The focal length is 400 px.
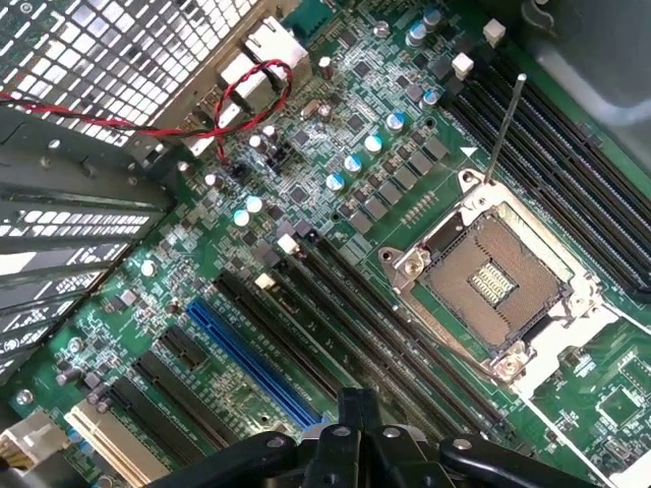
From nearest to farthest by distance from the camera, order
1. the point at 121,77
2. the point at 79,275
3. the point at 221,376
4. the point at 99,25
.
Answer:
the point at 99,25 → the point at 121,77 → the point at 79,275 → the point at 221,376

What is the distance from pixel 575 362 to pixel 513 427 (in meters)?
0.05

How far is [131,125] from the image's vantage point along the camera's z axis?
0.15 m

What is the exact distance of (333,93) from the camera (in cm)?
20.2

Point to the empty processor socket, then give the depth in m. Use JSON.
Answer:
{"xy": [493, 281], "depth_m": 0.203}

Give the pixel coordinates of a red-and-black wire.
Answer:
(239, 97)

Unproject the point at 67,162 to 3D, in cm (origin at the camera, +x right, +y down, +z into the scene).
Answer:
(-9.4, -3.2, 14.5)

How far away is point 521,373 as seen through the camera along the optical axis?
0.20 meters

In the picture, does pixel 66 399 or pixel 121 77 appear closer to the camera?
pixel 121 77

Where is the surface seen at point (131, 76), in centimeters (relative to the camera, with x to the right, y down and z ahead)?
(-6.9, -6.1, 14.1)

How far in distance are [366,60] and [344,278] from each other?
0.11m

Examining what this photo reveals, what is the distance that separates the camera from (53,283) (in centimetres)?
17.5

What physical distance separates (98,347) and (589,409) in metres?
0.26

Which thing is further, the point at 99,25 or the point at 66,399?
the point at 66,399

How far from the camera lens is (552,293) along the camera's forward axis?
0.20 metres

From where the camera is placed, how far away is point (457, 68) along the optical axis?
0.596 ft

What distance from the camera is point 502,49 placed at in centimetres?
18.9

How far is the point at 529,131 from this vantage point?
19.6cm

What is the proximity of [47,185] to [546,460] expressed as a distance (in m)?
0.25
